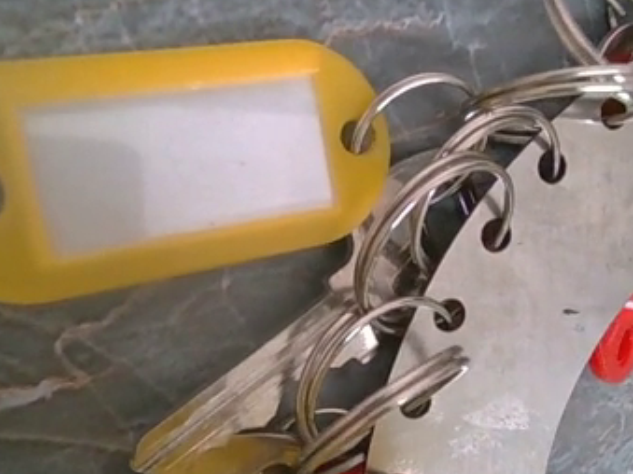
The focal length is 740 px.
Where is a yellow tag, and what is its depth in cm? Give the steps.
Position in the image: (137, 163)
Edge pixels: (126, 53), (145, 279)
Span in pixels = √((145 - 126)² + (279 - 53)²) = 227 px
True span ≈ 2.2 cm
Distance = focal length × true span / span in pixels = 740 × 2.2 / 227 = 7.2 cm
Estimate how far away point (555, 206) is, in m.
0.10
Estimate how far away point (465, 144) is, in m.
0.09
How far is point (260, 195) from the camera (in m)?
0.08
